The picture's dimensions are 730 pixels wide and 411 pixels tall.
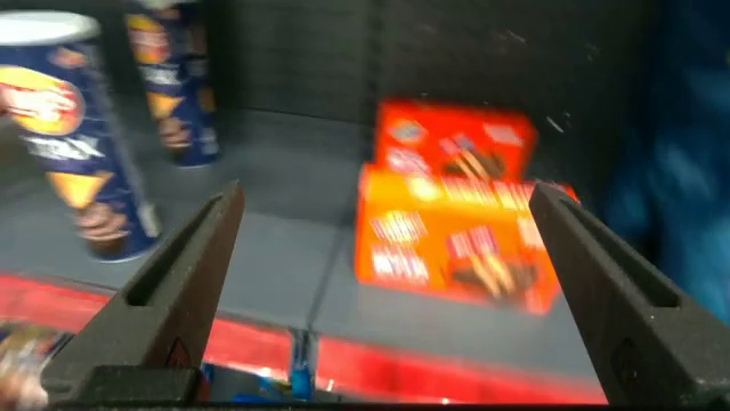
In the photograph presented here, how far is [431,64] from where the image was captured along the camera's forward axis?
0.43 m

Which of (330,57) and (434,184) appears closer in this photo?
(434,184)

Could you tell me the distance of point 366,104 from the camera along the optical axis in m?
0.48

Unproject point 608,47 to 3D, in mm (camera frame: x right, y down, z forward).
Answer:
(252, -162, 381)

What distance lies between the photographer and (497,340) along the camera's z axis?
1.074 feet

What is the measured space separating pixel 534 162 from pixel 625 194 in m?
0.11

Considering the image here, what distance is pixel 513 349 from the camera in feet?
1.06

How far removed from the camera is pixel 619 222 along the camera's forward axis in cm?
40.9

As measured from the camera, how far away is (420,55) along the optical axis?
0.43 m

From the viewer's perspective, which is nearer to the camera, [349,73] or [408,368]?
[408,368]

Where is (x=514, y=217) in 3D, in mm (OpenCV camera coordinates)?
(114, 10, 282)

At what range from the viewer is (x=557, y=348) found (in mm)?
325

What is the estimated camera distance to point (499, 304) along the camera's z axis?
1.147 feet

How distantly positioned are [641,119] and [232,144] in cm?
50.2

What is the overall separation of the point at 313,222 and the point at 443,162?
0.574ft

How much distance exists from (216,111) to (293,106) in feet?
0.43

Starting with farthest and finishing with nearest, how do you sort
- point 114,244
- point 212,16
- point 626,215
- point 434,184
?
point 212,16 > point 626,215 > point 114,244 > point 434,184

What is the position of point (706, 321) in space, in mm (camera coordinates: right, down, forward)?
(66, 23, 72)

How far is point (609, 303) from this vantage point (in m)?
0.08

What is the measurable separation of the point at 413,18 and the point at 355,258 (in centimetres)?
26.7

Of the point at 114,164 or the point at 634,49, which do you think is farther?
the point at 634,49

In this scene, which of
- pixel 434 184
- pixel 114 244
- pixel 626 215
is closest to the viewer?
pixel 434 184

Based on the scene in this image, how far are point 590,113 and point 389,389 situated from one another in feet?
1.22
